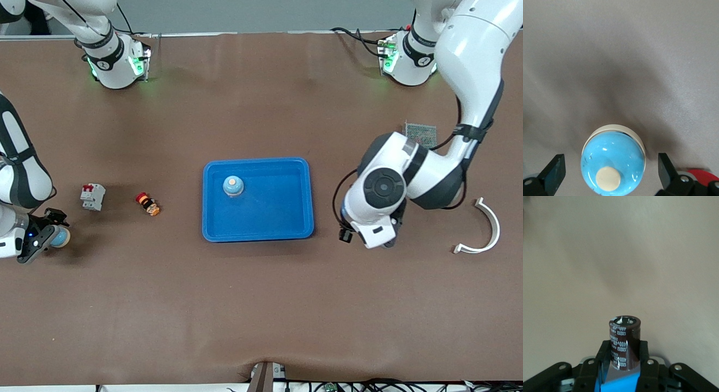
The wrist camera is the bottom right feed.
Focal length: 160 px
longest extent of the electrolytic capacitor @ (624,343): 4.9 cm.
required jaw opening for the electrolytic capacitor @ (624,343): 2.6 cm.
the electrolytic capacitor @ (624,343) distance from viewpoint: 13.6 cm.
